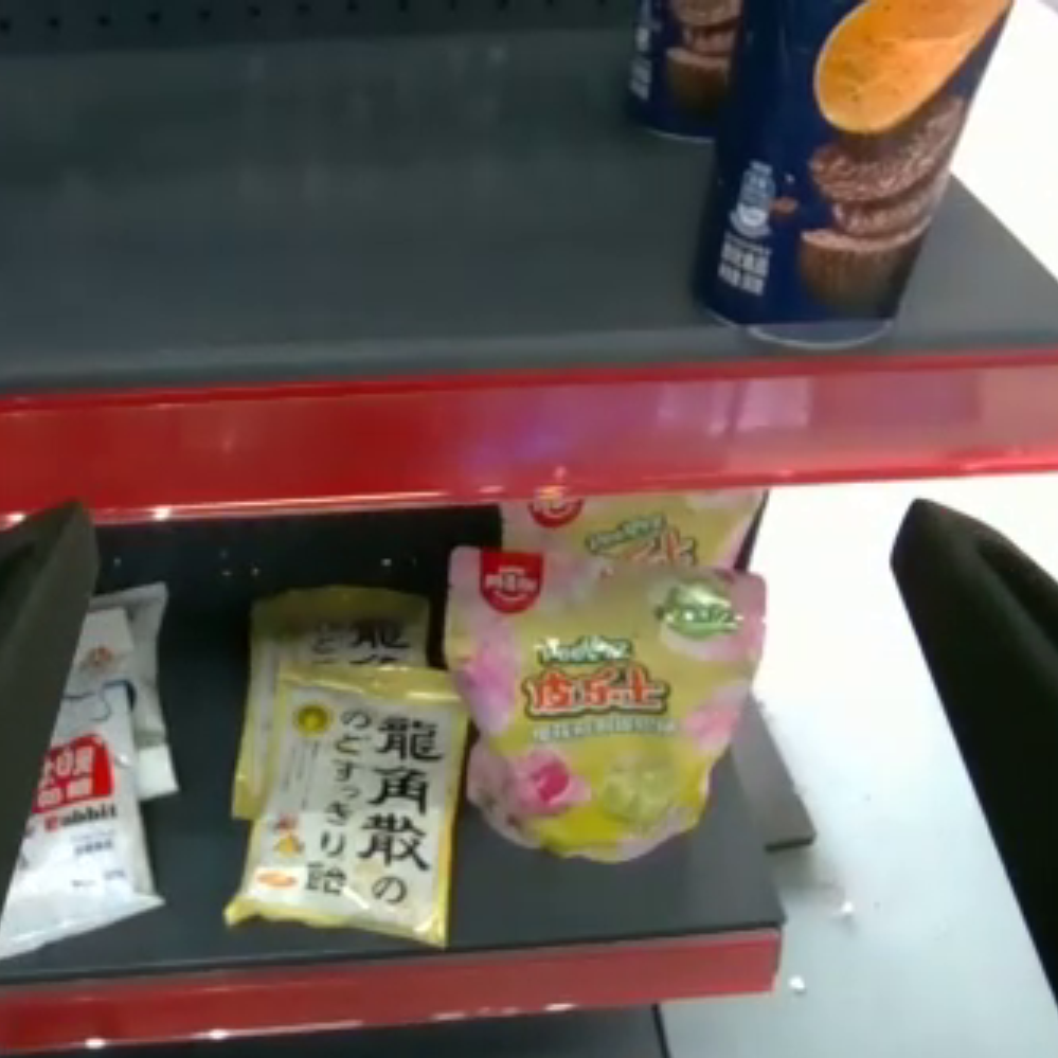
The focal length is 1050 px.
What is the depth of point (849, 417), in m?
0.321
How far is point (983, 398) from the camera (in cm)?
32.3
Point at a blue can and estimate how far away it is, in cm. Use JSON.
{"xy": [862, 68], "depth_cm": 25.6}
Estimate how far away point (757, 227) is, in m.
0.294
